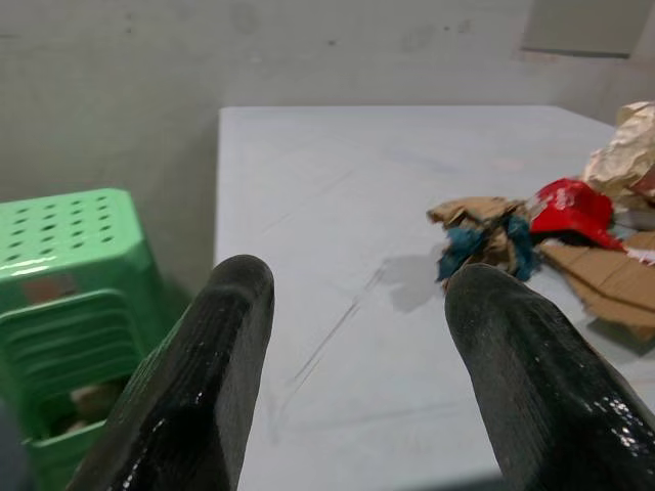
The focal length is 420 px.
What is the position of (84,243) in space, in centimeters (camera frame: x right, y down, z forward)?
(-36.6, -0.2, 61.4)

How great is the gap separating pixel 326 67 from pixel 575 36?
55.4 centimetres

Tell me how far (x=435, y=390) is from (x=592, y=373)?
0.172m

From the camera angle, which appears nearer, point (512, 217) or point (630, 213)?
point (512, 217)

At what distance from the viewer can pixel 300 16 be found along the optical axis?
2.721ft

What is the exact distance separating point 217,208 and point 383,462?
0.970 ft

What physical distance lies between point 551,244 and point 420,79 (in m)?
0.660

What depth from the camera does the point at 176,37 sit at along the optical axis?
817mm

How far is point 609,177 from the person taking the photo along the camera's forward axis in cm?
40.2

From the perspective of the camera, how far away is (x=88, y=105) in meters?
0.820

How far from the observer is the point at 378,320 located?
26.9 centimetres

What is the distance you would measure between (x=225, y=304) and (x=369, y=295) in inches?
8.91

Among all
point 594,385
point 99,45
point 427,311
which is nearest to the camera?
point 594,385

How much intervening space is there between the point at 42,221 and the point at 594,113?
119.6 cm

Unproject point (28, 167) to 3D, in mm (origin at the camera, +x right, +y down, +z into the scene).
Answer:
(-612, -159, 835)

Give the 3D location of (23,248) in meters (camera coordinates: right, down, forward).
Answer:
(-0.444, 0.003, 0.595)

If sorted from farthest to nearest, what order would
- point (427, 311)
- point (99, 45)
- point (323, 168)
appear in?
point (99, 45) → point (323, 168) → point (427, 311)

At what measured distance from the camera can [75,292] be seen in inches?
23.17

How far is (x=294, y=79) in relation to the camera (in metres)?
0.864

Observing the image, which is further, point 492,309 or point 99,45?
point 99,45

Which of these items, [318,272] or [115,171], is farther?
[115,171]

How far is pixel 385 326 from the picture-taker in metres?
0.265

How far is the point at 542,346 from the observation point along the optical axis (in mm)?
66
